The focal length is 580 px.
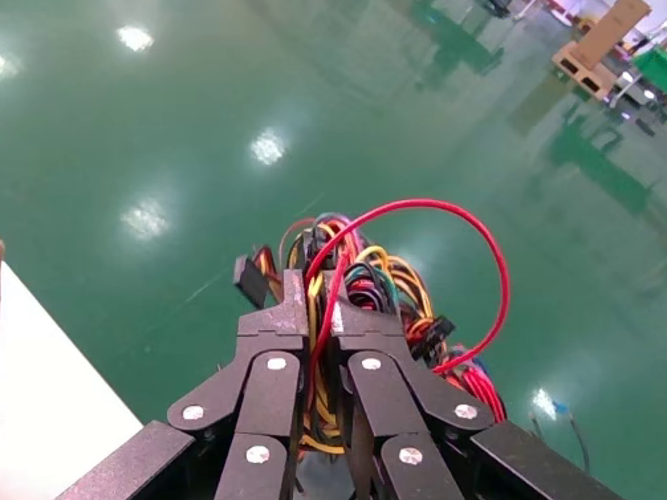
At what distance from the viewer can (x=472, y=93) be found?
4.292m

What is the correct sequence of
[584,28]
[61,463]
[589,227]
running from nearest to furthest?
[61,463] → [589,227] → [584,28]

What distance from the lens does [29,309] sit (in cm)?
64.2

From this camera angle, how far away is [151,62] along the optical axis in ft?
7.938

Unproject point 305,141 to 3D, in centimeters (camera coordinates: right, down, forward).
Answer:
(-13.2, -49.2, 266.0)

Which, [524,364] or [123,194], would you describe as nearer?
[123,194]

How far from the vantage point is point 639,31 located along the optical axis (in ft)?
21.456

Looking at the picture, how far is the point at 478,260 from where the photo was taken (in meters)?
2.818

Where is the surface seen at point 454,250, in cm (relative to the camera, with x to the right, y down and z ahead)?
(55.5, 0.3, 277.0)

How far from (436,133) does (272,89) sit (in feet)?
3.727

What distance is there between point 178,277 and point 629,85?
18.182ft

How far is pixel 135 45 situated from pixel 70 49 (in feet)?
1.078

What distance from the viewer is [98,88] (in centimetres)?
212.5

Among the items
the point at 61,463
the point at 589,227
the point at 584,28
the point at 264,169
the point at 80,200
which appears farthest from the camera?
the point at 584,28

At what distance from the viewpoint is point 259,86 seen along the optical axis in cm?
276.3

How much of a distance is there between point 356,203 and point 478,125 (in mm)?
1734

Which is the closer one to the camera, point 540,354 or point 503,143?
point 540,354

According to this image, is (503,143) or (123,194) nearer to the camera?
(123,194)

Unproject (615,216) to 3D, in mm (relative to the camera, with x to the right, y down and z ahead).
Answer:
(1906, -219, 4141)

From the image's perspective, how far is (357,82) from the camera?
11.133ft

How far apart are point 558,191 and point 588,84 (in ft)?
8.709

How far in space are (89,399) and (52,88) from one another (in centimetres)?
172.3

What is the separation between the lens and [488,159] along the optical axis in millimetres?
3651
